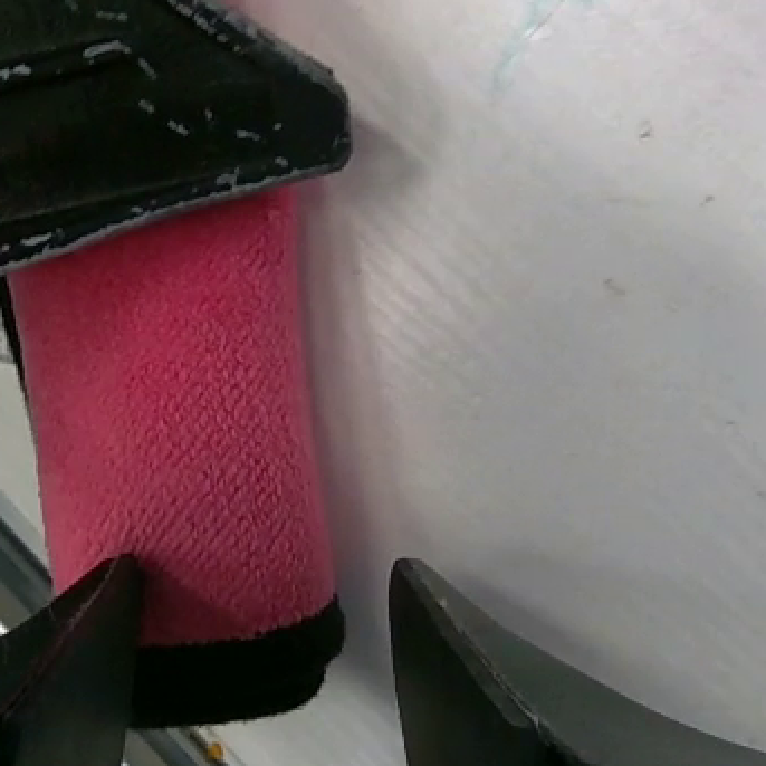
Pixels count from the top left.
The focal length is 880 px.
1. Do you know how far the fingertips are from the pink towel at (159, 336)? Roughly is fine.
4 centimeters
